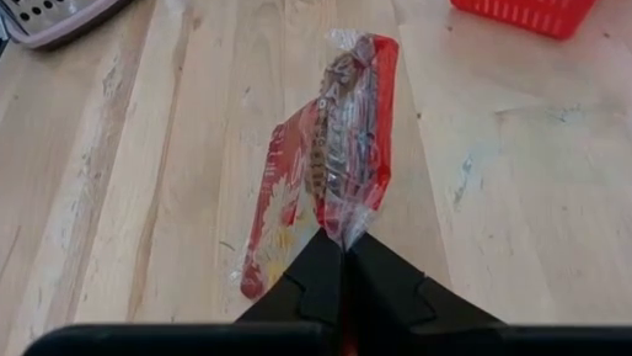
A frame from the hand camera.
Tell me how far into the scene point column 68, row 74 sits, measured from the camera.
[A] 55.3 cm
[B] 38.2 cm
B
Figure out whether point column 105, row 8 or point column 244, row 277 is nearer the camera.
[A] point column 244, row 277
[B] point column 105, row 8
A
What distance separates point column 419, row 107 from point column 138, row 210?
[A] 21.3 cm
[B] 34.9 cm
A
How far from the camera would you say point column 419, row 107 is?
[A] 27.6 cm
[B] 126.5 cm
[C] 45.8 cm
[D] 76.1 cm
A
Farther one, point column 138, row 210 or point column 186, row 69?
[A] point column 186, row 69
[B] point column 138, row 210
A
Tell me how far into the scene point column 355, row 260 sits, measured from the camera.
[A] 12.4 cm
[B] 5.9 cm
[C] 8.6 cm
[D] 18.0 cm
C
